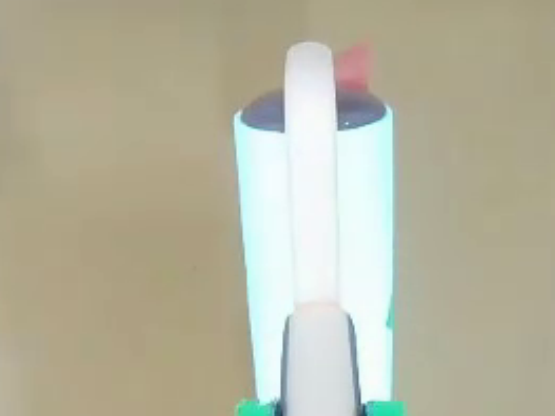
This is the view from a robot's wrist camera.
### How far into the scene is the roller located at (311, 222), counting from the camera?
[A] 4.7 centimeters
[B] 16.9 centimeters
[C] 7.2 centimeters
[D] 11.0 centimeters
[B]

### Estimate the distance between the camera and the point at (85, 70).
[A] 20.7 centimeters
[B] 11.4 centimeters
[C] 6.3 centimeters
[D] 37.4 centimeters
[D]

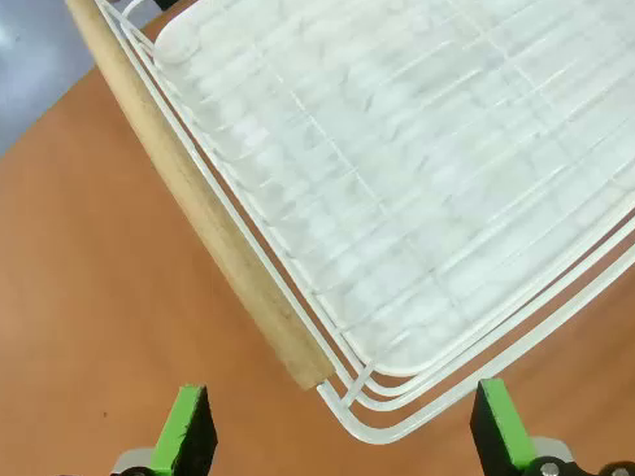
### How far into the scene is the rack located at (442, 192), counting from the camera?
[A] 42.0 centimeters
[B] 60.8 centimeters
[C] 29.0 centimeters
[C]

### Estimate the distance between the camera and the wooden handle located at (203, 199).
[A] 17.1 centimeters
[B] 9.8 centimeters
[A]

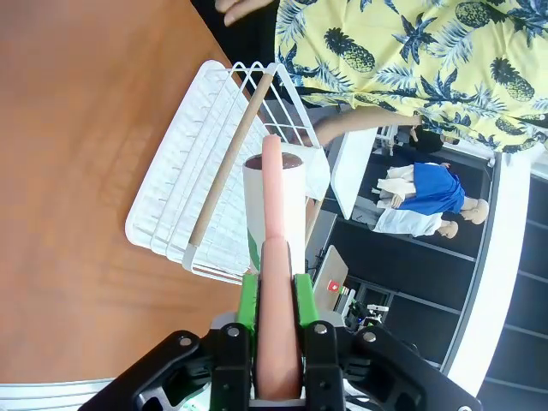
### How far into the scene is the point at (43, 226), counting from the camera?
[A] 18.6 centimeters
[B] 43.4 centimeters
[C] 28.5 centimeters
[C]

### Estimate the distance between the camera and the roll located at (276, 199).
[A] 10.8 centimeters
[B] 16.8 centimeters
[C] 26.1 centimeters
[B]

